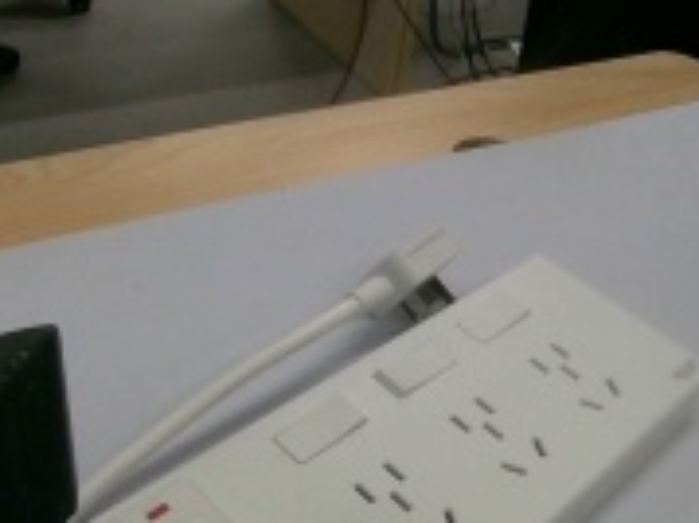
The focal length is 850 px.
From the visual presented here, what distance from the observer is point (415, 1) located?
5.616 ft

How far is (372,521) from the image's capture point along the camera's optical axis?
24.2cm

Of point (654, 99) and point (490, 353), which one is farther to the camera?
point (654, 99)

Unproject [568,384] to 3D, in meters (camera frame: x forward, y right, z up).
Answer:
(0.296, 0.077, -0.043)

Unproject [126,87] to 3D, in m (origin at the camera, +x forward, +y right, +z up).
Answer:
(1.750, -0.453, 0.352)

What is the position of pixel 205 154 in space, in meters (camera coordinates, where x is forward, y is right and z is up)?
(0.472, -0.080, 0.059)

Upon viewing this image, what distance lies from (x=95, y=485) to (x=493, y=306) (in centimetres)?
15.7

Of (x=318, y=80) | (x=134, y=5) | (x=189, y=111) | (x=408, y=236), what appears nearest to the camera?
(x=408, y=236)

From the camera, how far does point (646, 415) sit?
289mm

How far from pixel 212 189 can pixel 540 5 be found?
115.7 cm

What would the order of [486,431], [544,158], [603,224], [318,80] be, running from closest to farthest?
[486,431], [603,224], [544,158], [318,80]

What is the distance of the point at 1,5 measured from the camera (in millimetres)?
1986

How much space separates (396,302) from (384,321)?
19 millimetres

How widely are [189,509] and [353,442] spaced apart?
0.056 metres

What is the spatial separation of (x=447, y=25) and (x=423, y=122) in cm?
142.6

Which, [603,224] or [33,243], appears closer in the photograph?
[33,243]

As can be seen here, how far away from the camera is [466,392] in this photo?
28.8 centimetres

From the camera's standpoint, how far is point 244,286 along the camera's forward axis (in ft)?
1.167

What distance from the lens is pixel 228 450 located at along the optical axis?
0.256 metres

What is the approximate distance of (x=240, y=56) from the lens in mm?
1921

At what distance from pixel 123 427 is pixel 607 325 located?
183mm

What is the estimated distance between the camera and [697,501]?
293 millimetres

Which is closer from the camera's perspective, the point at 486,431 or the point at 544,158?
the point at 486,431
